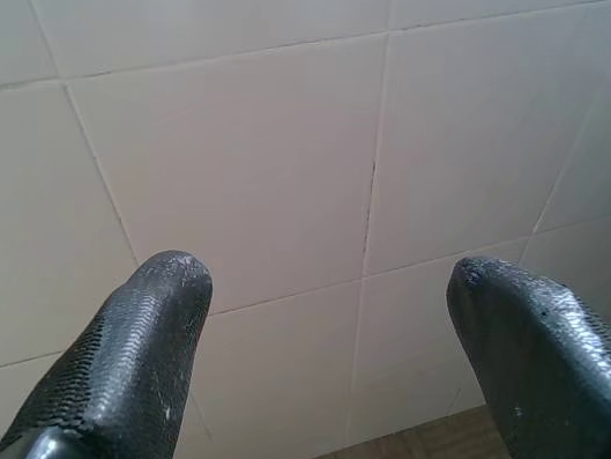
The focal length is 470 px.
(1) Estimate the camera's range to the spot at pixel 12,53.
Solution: That's 0.232 metres.
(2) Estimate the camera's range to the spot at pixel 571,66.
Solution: That's 0.344 metres.
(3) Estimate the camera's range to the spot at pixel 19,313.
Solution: That's 0.364 metres.
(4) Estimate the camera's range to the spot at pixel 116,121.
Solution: That's 0.274 metres.
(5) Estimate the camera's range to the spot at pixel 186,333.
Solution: That's 0.083 metres.
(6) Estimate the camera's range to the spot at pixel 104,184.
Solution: That's 0.303 metres.
